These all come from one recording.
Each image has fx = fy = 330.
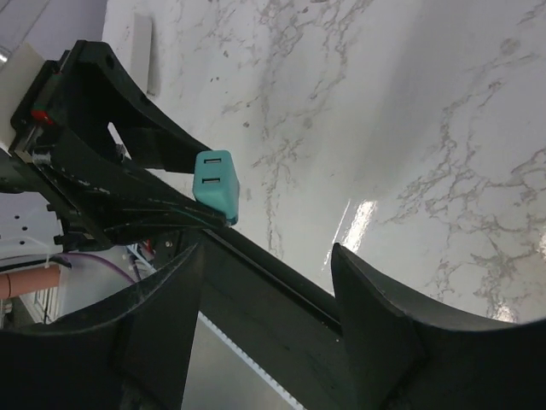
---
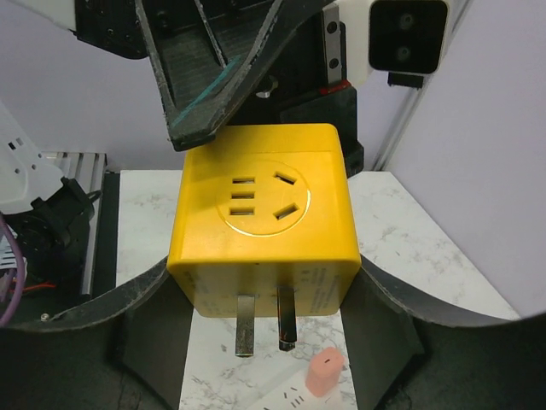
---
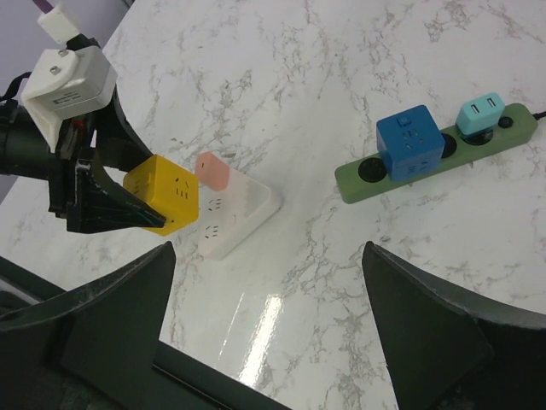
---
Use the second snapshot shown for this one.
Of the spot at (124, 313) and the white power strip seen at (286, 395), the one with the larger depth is the white power strip seen at (286, 395).
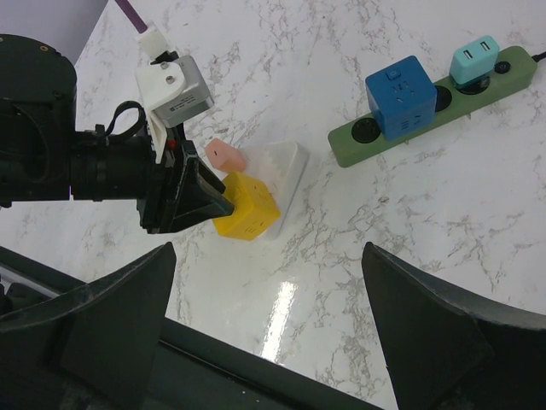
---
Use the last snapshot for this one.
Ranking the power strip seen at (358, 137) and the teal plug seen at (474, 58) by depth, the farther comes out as the power strip.
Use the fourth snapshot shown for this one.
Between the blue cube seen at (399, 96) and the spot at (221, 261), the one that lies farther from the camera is the spot at (221, 261).
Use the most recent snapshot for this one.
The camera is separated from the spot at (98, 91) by 706 millimetres.
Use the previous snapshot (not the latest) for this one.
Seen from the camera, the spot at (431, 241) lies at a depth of 408 millimetres.
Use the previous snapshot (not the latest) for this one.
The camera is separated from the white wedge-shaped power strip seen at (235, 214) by 459 millimetres.
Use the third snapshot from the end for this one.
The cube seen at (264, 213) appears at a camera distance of 106 millimetres.
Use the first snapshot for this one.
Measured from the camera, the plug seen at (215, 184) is 227 millimetres away.
